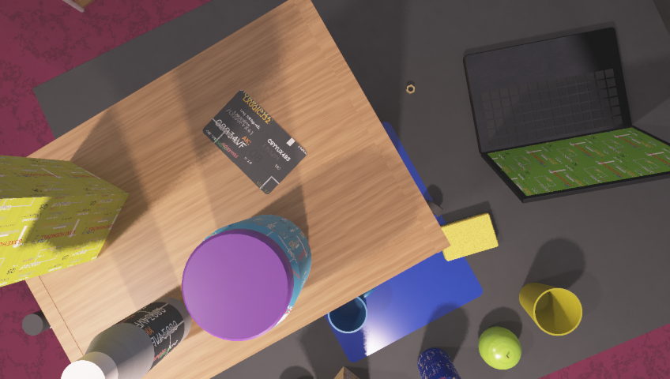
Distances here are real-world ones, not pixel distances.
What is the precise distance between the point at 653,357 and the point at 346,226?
1969 millimetres

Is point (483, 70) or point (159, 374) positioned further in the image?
point (483, 70)

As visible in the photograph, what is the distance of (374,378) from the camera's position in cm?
81.8

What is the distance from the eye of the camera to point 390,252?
35.5 centimetres

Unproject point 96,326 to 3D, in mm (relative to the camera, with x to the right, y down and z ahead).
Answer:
(-225, 130, 368)

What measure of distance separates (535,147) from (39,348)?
215.5 centimetres

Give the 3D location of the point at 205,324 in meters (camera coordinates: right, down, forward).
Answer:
(-0.085, 0.089, 0.257)

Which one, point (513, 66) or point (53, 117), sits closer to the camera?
point (513, 66)

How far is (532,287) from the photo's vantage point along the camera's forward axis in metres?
0.765

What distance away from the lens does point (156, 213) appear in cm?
36.4

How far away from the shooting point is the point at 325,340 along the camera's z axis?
0.821m

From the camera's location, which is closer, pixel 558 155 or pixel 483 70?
pixel 558 155

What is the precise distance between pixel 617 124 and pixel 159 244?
855 millimetres

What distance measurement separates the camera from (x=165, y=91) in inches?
14.27

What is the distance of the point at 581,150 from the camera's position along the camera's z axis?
2.385ft

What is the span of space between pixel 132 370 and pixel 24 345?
2.041 meters

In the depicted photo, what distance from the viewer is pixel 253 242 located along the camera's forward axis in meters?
0.255
